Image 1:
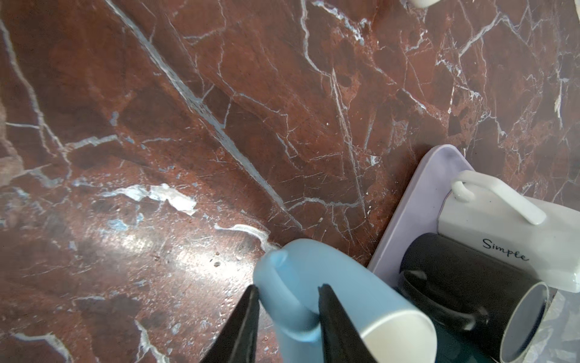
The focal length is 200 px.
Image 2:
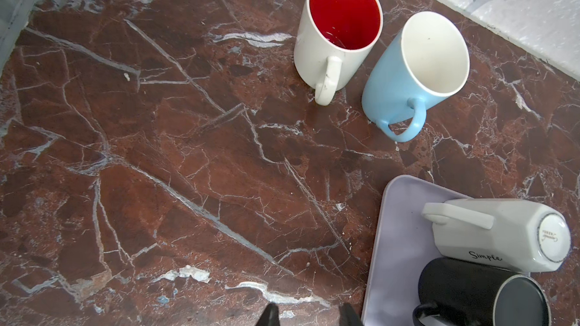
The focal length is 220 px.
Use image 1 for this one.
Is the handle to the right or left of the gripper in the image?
Right.
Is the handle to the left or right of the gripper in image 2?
Right.
